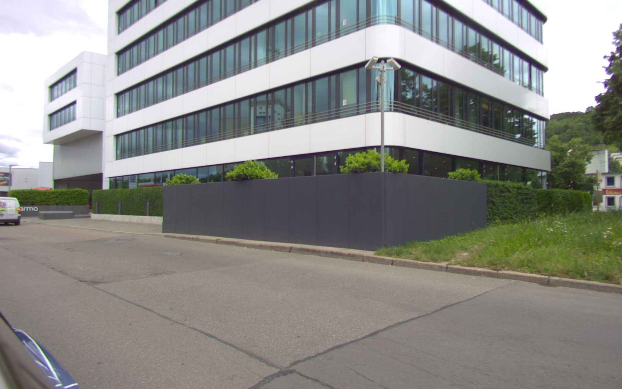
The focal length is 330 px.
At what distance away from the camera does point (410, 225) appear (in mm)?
8304

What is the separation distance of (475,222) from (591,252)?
4.65 meters

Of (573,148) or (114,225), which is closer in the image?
(114,225)

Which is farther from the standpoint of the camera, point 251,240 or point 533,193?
point 533,193

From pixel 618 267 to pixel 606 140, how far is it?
25.4 m

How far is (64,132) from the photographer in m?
36.3

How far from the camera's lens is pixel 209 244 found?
1055cm

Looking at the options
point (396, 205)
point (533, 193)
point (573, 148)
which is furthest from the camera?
point (573, 148)

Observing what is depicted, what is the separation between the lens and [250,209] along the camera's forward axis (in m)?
10.5

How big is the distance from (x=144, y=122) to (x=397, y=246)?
24.0 meters

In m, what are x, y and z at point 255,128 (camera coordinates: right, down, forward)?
(-3.03, -3.52, 18.08)

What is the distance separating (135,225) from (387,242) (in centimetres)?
1645

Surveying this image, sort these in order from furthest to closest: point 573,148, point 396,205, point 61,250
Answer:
point 573,148, point 61,250, point 396,205

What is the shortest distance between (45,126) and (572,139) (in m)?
71.8

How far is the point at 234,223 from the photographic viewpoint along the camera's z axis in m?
10.8

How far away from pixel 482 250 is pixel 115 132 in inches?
1181

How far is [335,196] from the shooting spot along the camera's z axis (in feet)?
27.9

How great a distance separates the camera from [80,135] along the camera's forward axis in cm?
3573

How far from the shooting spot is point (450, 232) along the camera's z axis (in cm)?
967

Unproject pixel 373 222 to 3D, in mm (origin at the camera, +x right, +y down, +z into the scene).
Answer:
(1483, 658, 7877)

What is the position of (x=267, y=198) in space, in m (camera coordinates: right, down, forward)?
(-1.33, 0.11, 10.01)

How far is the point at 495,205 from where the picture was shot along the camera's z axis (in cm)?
1209

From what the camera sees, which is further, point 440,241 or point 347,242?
point 440,241
